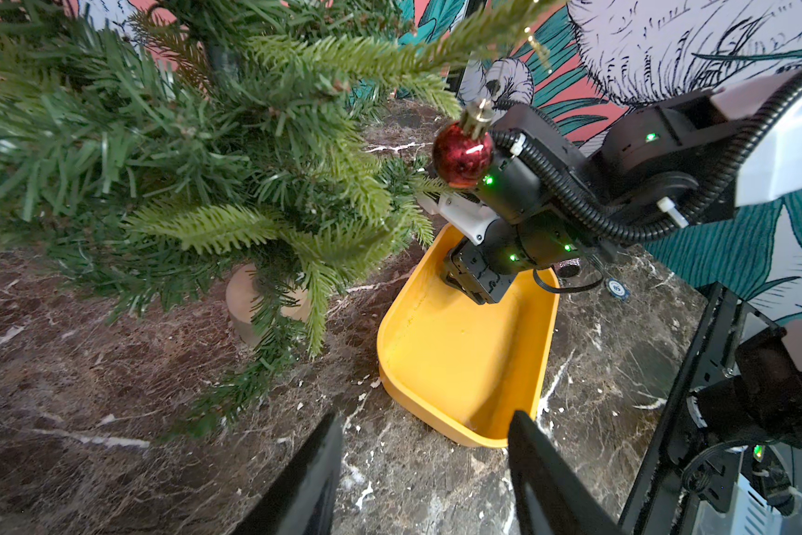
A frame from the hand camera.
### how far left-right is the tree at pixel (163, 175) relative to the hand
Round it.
left 4in

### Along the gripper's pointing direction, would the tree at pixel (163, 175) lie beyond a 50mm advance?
yes

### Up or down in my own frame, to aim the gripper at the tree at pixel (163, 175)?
up

